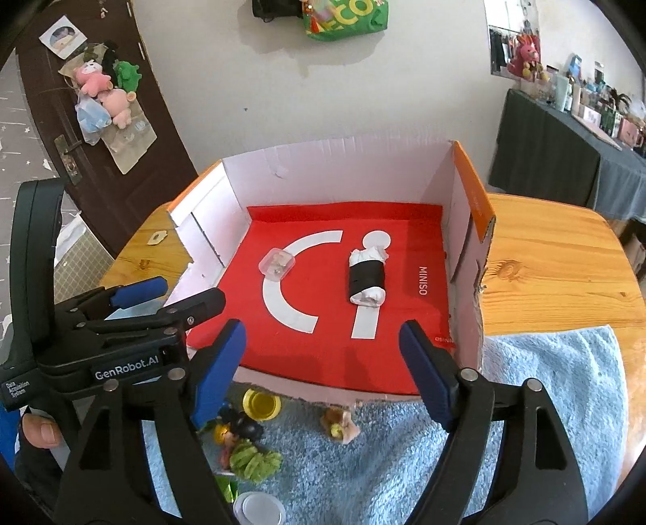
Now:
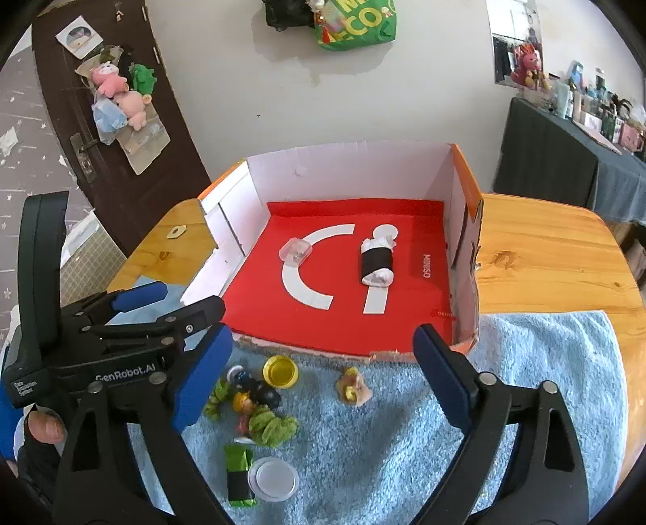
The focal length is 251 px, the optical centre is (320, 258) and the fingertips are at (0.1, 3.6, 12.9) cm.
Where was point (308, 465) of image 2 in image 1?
[294, 499]
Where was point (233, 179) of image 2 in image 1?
[208, 184]
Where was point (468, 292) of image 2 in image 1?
[470, 313]
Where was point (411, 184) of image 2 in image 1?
[405, 185]
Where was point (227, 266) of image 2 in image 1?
[205, 281]
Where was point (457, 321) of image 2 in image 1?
[456, 348]
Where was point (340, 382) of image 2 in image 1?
[325, 418]
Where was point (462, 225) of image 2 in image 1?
[465, 234]
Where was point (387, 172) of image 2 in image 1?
[379, 171]
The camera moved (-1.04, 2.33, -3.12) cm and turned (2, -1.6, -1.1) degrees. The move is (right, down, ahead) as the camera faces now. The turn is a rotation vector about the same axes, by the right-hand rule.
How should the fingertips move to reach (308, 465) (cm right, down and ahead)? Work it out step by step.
Match in image 1: (294, 499)
Lens distortion: too large to triangulate
Depth ~ 14.5 cm
Right of the camera ~ -0.9 cm
Down from the camera ~ 16.1 cm
Offset = (right, down, depth) - fingertips = (-0.9, 16.1, 14.5) - (0.1, 3.6, 12.9) = (-1.0, 12.5, 1.6) cm
Is that point where the fingertips would close? no
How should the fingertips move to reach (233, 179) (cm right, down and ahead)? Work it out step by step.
Match in image 1: (208, 184)
Lens distortion: too large to triangulate
Depth ~ 30.5 cm
Right of the camera ~ -11.5 cm
Down from the camera ~ -10.4 cm
Offset = (right, down, depth) - fingertips = (-11.5, -10.4, 30.5) - (0.1, 3.6, 12.9) = (-11.6, -14.0, 17.6) cm
Is that point where the fingertips would close? no
